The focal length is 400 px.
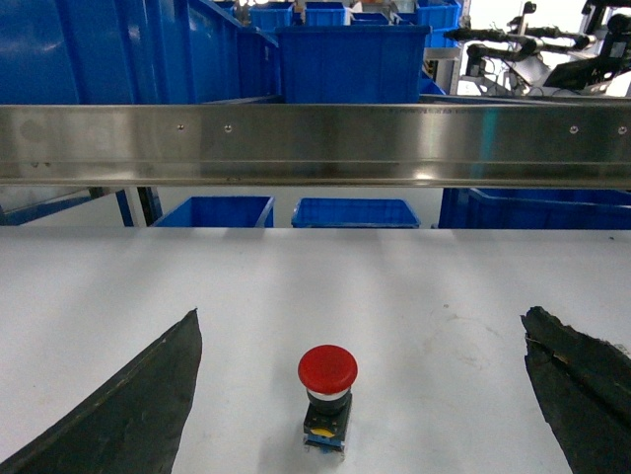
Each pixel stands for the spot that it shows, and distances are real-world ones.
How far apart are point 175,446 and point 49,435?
0.029m

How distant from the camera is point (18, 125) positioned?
47.8cm

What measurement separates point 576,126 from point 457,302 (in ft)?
0.837

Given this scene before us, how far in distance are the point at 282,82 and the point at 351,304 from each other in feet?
2.261

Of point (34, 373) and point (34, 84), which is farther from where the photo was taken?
point (34, 84)

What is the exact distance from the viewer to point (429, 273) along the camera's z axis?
0.481 meters

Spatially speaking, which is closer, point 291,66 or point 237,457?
point 237,457

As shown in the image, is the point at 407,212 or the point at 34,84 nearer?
the point at 34,84

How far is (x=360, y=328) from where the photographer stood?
15.69 inches

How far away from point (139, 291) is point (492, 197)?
2.278 ft

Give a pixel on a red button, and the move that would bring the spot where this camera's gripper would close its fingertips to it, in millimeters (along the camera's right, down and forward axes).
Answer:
(327, 368), offset (-6, 57, 158)

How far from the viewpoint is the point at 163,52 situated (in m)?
0.474

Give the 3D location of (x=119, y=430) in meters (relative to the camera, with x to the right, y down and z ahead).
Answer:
(-0.036, 0.032, 0.069)

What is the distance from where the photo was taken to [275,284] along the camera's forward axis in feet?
1.515

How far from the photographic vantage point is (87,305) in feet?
1.414

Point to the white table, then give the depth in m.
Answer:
(444, 286), 0.457 m

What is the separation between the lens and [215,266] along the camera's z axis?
0.495 metres

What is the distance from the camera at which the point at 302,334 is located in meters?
0.390

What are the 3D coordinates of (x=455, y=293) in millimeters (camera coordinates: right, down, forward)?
(147, 54, 446)
